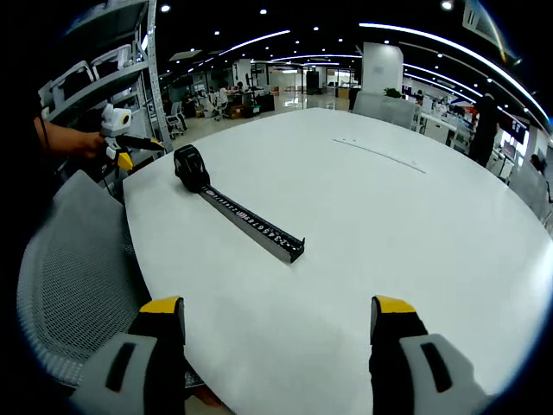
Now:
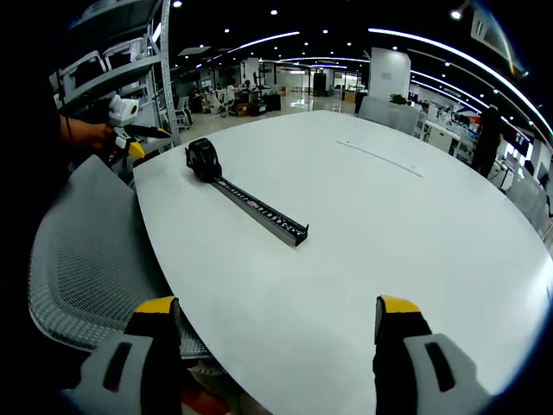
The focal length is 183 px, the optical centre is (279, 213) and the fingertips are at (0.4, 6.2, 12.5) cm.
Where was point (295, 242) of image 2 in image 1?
[290, 258]
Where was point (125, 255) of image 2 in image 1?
[112, 279]
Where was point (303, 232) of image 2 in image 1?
[299, 246]
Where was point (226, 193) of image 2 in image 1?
[215, 203]
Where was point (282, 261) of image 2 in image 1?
[277, 280]
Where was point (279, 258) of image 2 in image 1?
[273, 277]
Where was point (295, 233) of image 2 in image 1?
[291, 248]
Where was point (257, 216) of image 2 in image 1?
[248, 230]
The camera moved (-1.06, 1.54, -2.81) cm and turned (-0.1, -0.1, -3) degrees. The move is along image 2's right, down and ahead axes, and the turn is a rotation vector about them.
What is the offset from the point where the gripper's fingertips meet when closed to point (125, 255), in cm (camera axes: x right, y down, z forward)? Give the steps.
In image 1: (112, 279)
Lens distortion: too large to triangulate
Estimated depth ~ 19.5 cm
Right of the camera ~ -22.9 cm
Down from the camera ~ 6.2 cm
Offset = (right, down, depth) - fingertips = (-22.9, 6.2, 19.5) - (0.4, 6.2, 12.5) = (-23.3, 0.0, 7.0) cm
Between the fingers? no
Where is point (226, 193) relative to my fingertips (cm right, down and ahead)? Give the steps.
In image 1: (215, 203)
Lens distortion: too large to triangulate
Estimated depth ~ 32.8 cm
Right of the camera ~ -9.8 cm
Down from the camera ~ -3.8 cm
Offset = (right, down, depth) - fingertips = (-9.8, -3.8, 32.8) - (0.4, 6.2, 12.5) = (-10.2, -10.0, 20.3) cm
Between the fingers? no
